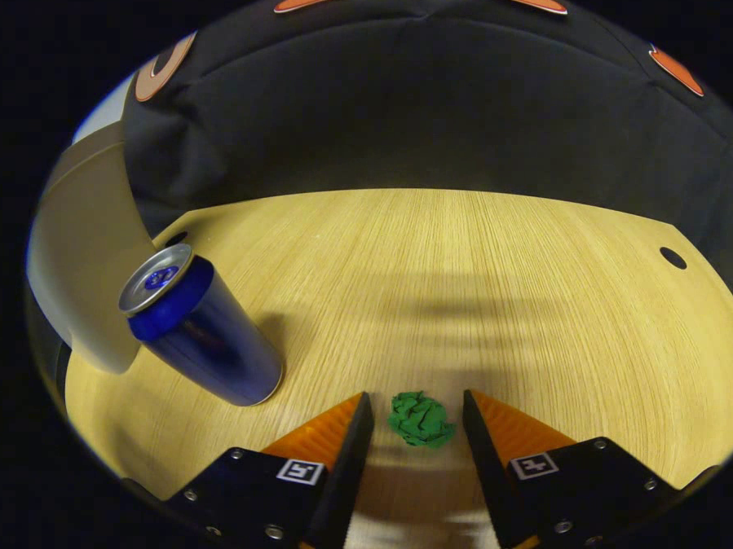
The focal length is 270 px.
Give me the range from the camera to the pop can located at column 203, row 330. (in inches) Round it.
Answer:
4in.
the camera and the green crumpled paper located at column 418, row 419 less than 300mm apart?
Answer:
Yes.
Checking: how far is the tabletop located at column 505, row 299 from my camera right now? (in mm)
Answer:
191mm.
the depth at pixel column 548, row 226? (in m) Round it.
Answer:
0.26m.
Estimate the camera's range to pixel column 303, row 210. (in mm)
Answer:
368mm.
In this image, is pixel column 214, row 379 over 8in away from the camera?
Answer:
No.
